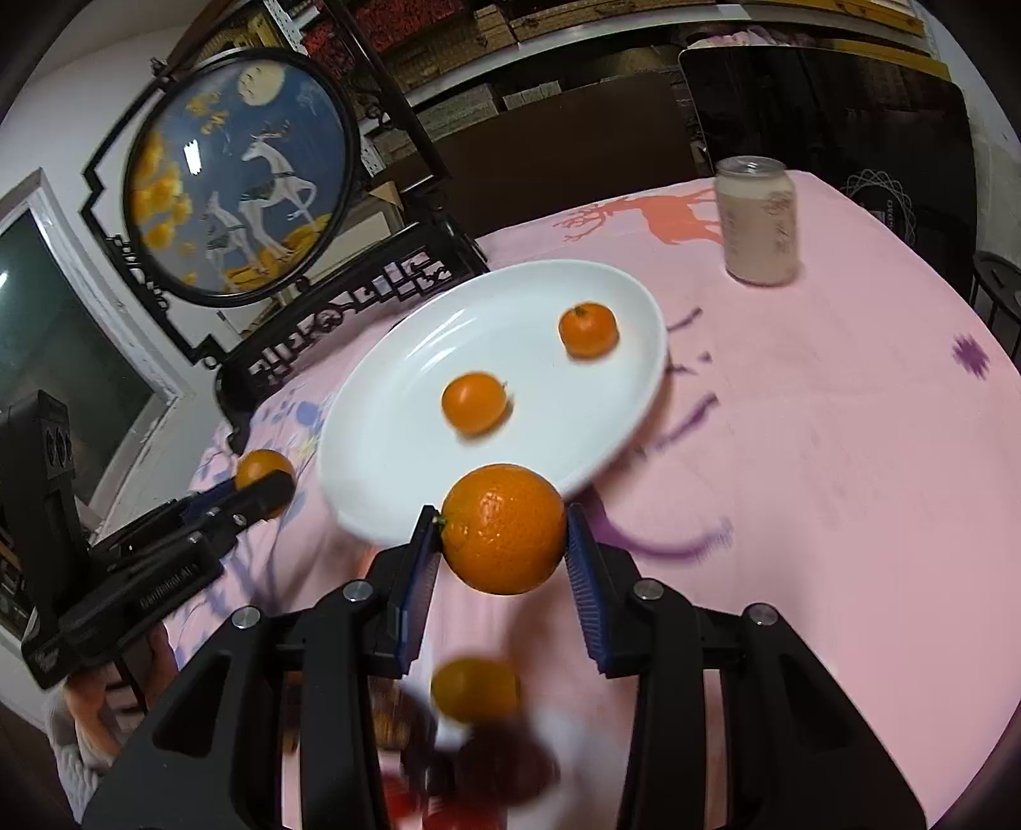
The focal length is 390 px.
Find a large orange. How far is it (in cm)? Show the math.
Pixel: (505, 517)
Opposite edges: (442, 529), (565, 529)
Apparent size = 565 - 442 = 123 px
True size ≈ 3.6 cm
Distance from the camera = focal length × true size / apparent size = 390 × 3.6 / 123 = 11.4 cm
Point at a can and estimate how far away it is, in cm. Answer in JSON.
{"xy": [757, 200], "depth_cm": 19.4}
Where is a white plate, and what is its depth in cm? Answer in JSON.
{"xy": [391, 456], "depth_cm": 27.7}
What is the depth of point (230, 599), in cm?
25.3
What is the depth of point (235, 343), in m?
1.213
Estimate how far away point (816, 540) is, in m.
0.127
